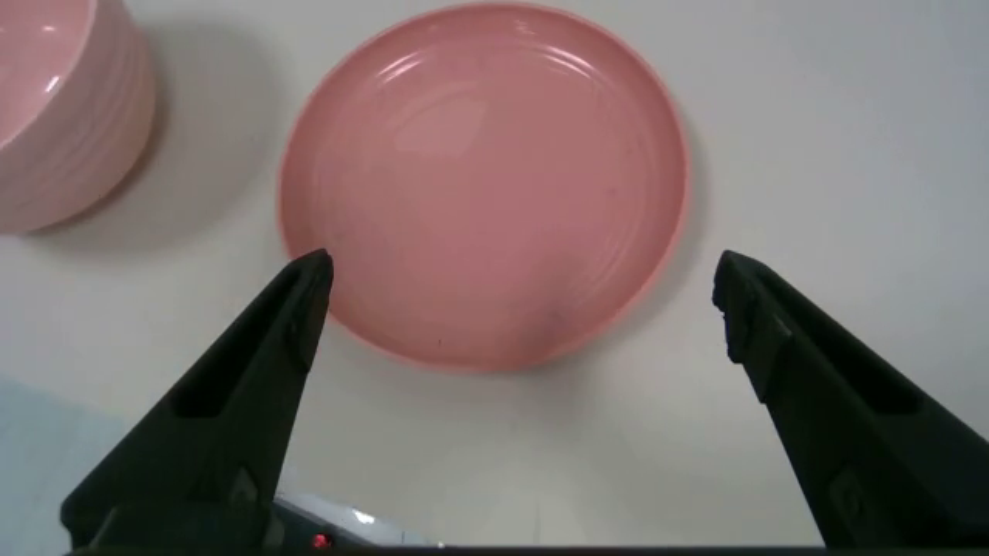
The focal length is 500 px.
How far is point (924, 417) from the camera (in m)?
0.07
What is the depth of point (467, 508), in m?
0.19
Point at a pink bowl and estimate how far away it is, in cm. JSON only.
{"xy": [78, 77], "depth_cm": 18.6}
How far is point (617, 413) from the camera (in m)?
0.19
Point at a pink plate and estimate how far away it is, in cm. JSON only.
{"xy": [486, 161], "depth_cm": 23.2}
